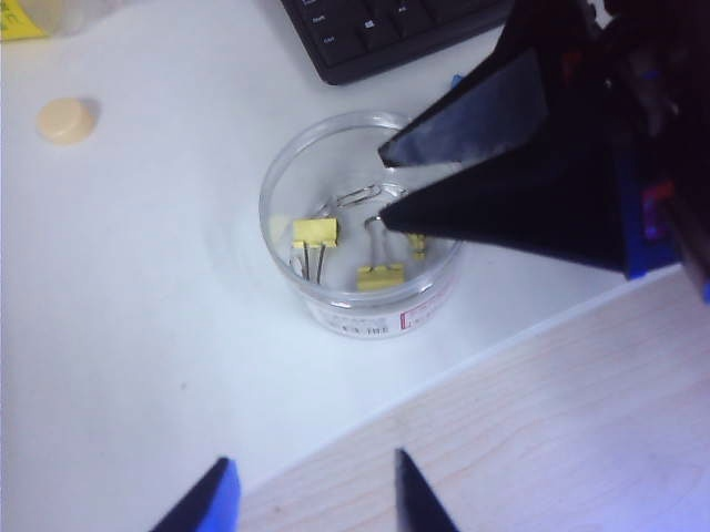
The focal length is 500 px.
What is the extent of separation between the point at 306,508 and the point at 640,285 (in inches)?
8.90

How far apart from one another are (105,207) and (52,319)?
7.5cm

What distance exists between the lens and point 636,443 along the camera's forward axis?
294 mm

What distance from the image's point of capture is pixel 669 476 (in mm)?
286

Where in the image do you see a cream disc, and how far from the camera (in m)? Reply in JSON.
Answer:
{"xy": [64, 119], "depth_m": 0.335}

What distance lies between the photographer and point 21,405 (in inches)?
10.85

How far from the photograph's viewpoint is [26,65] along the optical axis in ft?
1.229

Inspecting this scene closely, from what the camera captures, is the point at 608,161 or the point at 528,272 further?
the point at 528,272

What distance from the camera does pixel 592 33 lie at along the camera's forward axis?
0.589 feet

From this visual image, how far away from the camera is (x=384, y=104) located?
0.332m

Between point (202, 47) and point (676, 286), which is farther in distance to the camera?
point (202, 47)

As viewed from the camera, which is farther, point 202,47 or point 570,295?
point 202,47

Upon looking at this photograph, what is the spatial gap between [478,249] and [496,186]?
0.409ft

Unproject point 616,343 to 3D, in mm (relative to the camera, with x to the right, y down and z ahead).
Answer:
(157, 47, 317)

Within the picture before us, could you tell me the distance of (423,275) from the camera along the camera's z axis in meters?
0.224

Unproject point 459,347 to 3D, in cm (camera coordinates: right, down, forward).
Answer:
(5.0, 4.2, 26.7)

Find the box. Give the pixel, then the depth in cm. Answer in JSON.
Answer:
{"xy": [275, 191], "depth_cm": 24.5}

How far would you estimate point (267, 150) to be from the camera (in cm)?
32.6

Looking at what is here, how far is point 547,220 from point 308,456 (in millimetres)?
167
